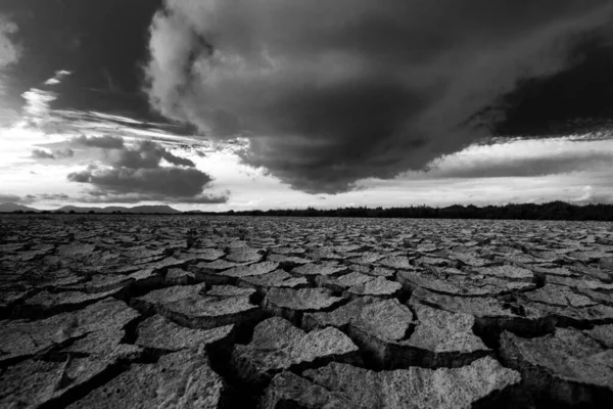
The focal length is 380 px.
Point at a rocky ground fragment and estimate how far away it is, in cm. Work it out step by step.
Pixel: (288, 350)
Opposite edges: (232, 357), (352, 343)
Span in the image = √((352 - 232)² + (357 - 343)²) = 121 px
Actual span ≈ 20.7 cm
Depth = focal length × actual span / span in the image = 380 × 20.7 / 121 = 65.0 cm
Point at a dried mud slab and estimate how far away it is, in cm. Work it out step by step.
Pixel: (416, 335)
Opposite edges: (348, 327), (490, 351)
Span in the image = √((490 - 348)² + (351 - 327)²) = 144 px
Actual span ≈ 26.4 cm
Depth = focal length × actual span / span in the image = 380 × 26.4 / 144 = 69.7 cm
